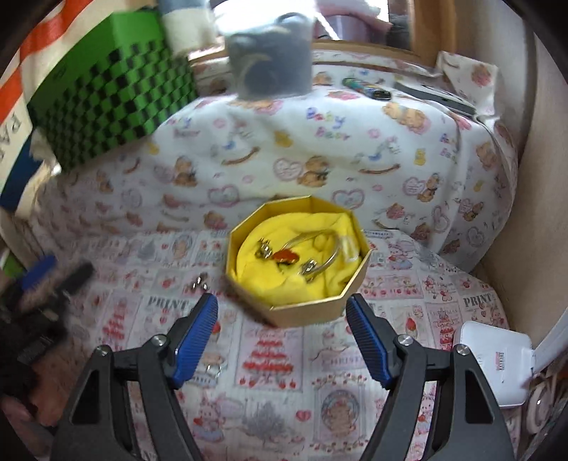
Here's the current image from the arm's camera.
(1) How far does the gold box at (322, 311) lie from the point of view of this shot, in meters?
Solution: About 0.151 m
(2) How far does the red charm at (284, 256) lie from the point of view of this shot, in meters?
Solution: About 0.201 m
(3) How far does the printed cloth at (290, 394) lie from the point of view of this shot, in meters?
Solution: About 0.130 m
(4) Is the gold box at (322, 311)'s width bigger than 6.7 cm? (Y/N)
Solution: Y
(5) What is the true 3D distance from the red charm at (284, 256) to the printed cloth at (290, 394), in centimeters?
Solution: About 12.1 cm
